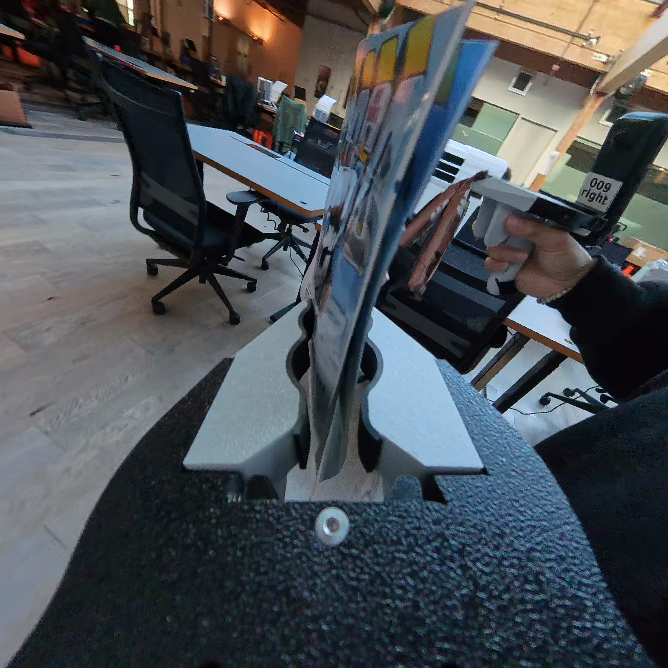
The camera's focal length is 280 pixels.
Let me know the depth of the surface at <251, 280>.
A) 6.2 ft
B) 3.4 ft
A)

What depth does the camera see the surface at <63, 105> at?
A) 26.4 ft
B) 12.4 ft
B)

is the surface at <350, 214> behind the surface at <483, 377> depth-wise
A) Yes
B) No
B)

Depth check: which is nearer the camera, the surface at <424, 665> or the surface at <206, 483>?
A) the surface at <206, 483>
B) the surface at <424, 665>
B)

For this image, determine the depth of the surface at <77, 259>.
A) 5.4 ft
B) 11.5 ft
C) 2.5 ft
A)

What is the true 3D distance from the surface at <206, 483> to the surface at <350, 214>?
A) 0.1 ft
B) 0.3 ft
B)

